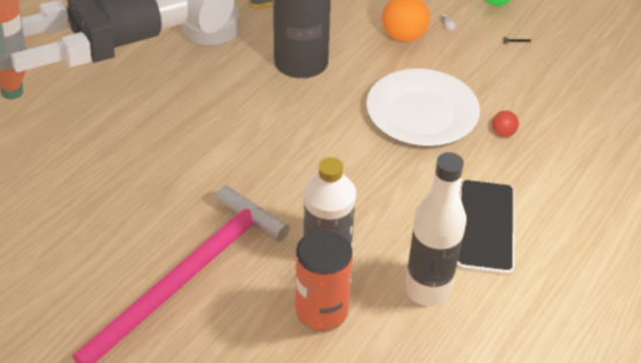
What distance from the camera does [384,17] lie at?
150.5cm

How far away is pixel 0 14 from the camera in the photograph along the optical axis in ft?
3.74

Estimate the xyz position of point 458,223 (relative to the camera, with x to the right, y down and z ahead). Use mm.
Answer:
(159, 49, 1072)

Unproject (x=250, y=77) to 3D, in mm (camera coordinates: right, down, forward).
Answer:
(-111, -164, 1464)

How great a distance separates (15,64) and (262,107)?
38.0cm

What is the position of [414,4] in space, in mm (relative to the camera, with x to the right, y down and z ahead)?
(151, -284, 1487)

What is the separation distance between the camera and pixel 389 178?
132.2 centimetres

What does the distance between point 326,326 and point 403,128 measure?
0.38 m

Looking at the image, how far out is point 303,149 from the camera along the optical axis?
4.454 feet

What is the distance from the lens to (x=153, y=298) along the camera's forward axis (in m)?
1.14

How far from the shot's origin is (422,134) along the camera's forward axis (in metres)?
1.38

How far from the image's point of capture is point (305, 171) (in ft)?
4.36

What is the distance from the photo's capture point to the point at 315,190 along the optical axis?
3.738ft

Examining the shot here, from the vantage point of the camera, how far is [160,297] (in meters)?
1.15
